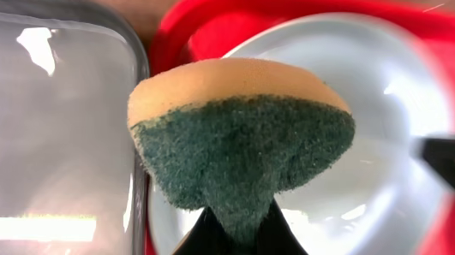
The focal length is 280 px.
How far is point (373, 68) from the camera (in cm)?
16.8
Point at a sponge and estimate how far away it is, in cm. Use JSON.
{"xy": [242, 127], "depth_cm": 6.3}
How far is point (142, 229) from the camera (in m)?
0.151
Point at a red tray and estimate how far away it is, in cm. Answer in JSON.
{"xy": [238, 5], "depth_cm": 13.6}
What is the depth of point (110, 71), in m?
0.132
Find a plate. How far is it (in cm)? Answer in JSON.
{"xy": [364, 210], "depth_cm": 19.3}
